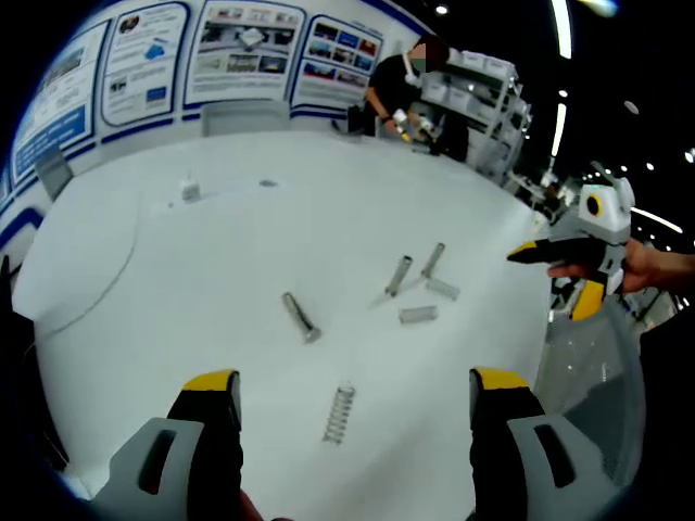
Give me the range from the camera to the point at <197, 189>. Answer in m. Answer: about 0.320 metres
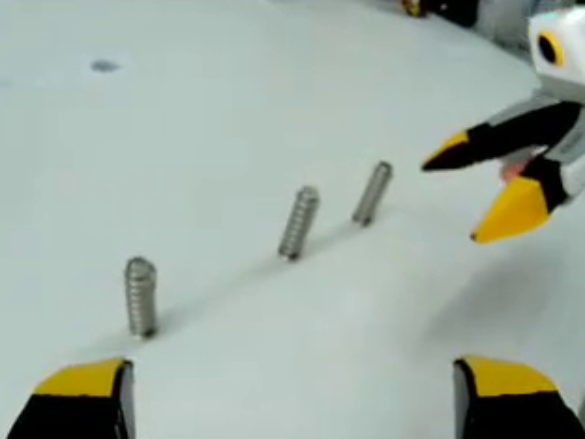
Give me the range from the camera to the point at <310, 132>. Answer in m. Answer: about 0.419 metres
